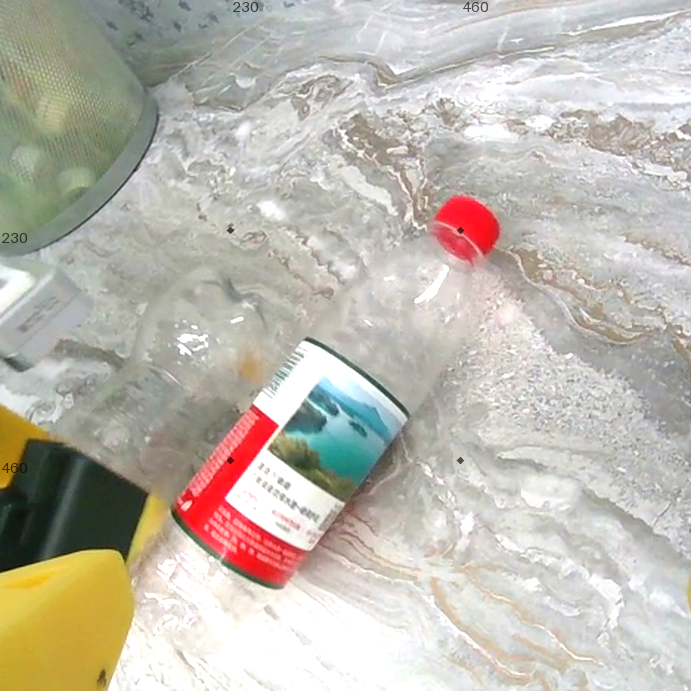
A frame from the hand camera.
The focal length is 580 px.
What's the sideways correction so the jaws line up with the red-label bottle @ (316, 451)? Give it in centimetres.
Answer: left: 3.5
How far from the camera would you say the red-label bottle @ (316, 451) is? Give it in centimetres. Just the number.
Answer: 23.0
